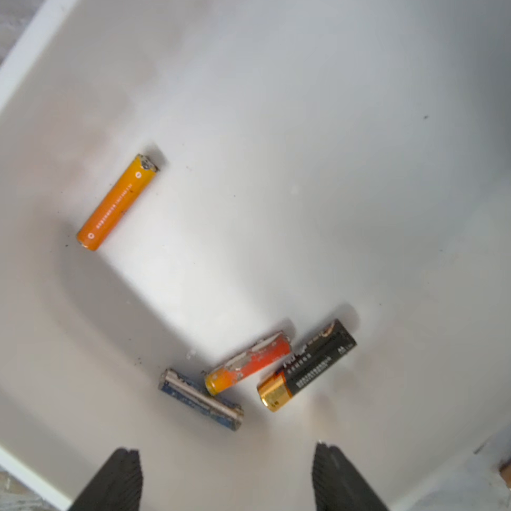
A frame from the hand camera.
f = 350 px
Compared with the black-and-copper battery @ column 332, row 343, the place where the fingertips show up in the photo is lower.
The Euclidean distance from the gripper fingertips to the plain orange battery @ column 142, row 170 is 10.4cm.
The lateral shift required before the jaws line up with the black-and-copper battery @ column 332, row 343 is 4.5cm to the right.
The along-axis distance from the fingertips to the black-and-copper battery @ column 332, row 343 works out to 6.5cm.
